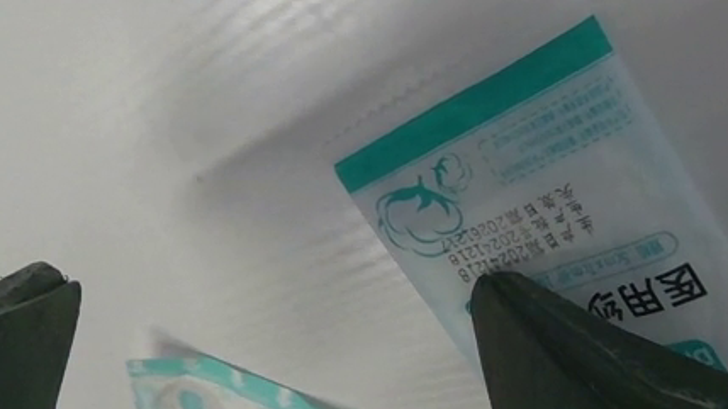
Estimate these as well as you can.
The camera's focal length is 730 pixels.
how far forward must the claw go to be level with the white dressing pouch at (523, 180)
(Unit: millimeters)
10 millimeters

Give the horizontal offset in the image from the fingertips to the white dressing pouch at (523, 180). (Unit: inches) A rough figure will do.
right: 2 inches

